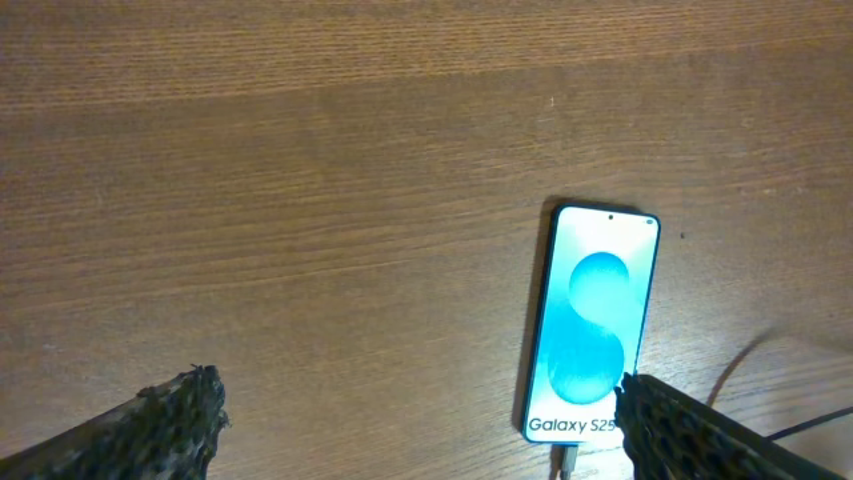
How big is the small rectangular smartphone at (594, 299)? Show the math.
Real size ≈ 15.8 cm
Endpoints: (573, 442), (608, 209)
Size in the image = sqrt((608 - 573)^2 + (442 - 209)^2) = 236 px
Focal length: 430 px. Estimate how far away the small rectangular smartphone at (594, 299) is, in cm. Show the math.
Distance = focal length * real size / size in the image = 430 * 15.8 / 236 = 28.8 cm
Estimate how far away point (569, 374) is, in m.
0.284
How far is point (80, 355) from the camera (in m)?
0.231
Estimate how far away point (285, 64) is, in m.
0.237
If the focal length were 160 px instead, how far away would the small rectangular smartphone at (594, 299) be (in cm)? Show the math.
Distance = focal length * real size / size in the image = 160 * 15.8 / 236 = 10.7 cm
